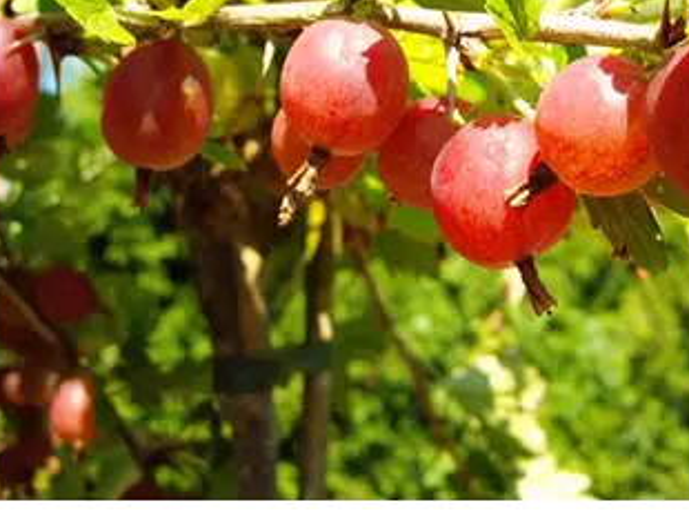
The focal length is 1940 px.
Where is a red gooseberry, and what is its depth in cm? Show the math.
Position in the image: (487, 203)
Opposite edges: (467, 125), (543, 312)
Span in the image = √((543 - 467)² + (312 - 125)²) = 202 px
True span ≈ 2.5 cm
Distance from the camera = focal length · true span / span in the image = 1940 · 2.5 / 202 = 24.0 cm
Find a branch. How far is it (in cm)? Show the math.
Position in the image: (436, 25)
Opposite edges: (50, 16), (654, 34)
Span in the image = √((654 - 50)² + (34 - 16)²) = 604 px
True span ≈ 8.0 cm
Distance from the camera = focal length · true span / span in the image = 1940 · 8.0 / 604 = 25.7 cm
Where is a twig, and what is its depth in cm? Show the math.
Position in the image: (318, 376)
Opposite edges: (310, 499), (327, 196)
Span in the image = √((327 - 310)² + (499 - 196)²) = 303 px
True span ≈ 7.6 cm
Distance from the camera = focal length · true span / span in the image = 1940 · 7.6 / 303 = 48.7 cm
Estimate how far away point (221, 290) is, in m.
0.465
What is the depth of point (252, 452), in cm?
44.5
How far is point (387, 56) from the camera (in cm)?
25.1
